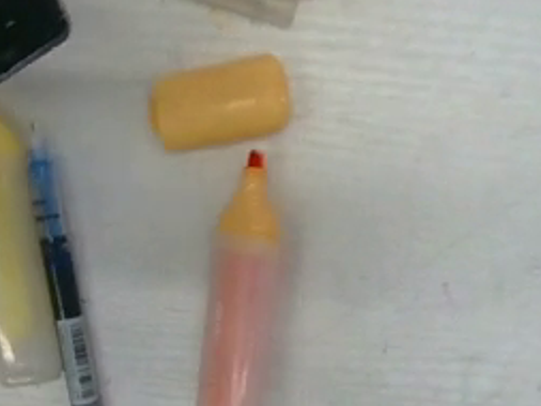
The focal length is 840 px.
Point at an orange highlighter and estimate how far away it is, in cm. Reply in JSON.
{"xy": [242, 306], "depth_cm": 27.4}
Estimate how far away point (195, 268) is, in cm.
28.2
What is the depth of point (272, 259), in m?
0.273
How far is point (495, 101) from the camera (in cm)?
26.1
